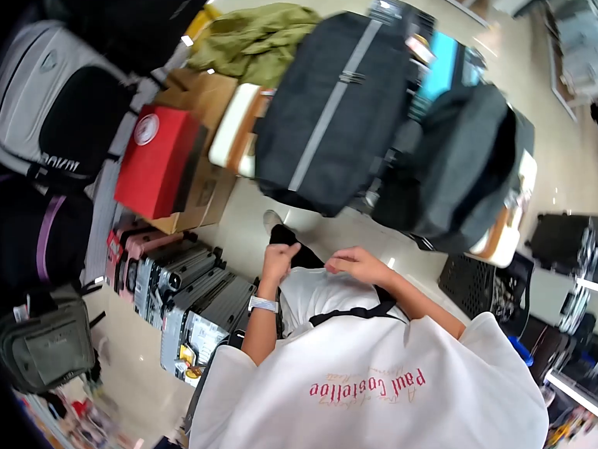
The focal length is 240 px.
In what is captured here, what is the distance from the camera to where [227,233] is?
1332 millimetres

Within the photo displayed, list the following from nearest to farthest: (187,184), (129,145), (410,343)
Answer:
(410,343), (129,145), (187,184)

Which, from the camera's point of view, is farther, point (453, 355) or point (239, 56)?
point (239, 56)

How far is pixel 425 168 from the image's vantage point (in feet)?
1.408

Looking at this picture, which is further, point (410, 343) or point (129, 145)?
point (129, 145)

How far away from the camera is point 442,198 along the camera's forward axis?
15.73 inches

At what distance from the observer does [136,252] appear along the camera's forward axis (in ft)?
2.770

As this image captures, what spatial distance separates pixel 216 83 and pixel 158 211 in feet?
1.726

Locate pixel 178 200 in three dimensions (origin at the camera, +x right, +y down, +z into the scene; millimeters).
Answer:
(-420, -76, 747)

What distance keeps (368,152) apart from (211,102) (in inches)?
26.58

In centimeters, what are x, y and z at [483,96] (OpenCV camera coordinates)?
(42.9, -30.9, 38.0)

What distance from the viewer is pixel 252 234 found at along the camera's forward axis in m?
1.347

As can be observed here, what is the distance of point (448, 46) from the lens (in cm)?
60.6

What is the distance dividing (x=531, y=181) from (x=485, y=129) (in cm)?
47.6

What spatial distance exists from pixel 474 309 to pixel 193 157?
4.386 ft

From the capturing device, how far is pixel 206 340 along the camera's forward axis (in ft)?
2.521

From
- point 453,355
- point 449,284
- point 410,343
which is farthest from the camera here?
point 449,284

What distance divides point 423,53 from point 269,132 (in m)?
0.655

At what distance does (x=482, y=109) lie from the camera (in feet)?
1.246

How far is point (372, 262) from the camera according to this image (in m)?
0.422

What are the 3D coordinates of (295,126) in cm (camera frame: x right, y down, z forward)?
(-1.1, -17.9, 41.1)

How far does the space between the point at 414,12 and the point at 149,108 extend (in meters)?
1.005

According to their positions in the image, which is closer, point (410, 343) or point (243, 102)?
point (410, 343)
